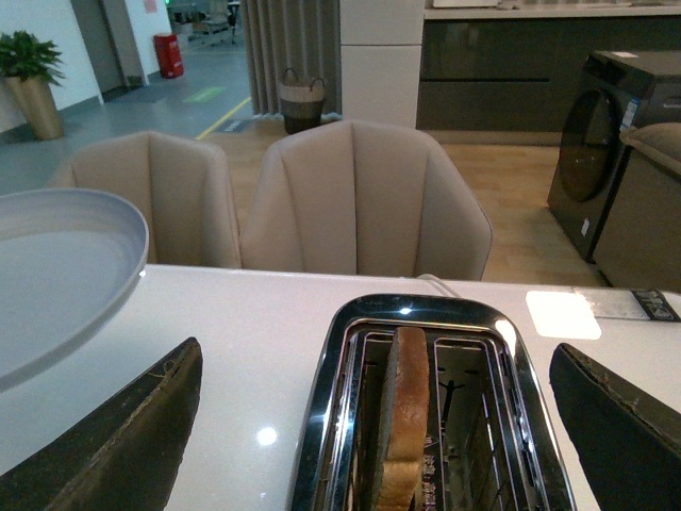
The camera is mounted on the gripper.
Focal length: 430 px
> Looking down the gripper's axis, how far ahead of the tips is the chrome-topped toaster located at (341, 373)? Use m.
about 0.144 metres
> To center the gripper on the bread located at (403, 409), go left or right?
right
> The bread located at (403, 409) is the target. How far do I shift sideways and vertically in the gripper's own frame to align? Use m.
right: 0.025 metres, down: 0.106 metres
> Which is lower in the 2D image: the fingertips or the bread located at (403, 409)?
the bread located at (403, 409)
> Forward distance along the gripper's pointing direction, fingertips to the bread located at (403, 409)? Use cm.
about 7.5 centimetres
